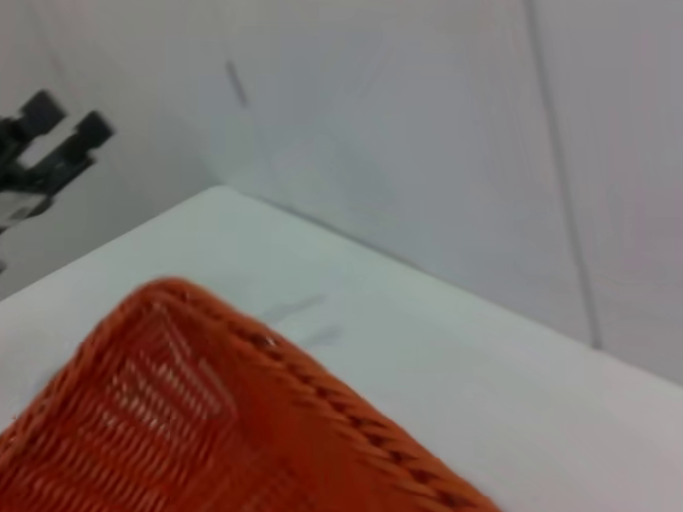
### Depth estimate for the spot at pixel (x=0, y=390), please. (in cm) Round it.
72 centimetres

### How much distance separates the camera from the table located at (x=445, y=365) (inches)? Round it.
21 inches

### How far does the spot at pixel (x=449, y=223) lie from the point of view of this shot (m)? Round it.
0.55 metres

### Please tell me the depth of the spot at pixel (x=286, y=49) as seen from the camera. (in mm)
613 millimetres

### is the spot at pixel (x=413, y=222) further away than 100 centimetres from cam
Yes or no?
no

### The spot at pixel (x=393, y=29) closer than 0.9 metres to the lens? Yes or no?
yes

